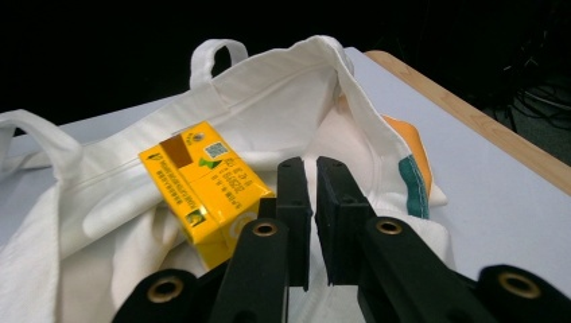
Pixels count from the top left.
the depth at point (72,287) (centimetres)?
17.2 cm
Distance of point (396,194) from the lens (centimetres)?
15.0 cm
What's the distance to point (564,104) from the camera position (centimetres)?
141.3 cm
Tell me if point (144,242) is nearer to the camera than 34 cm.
yep
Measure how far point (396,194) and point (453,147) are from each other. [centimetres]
18.8 cm
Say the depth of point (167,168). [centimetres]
13.8 cm
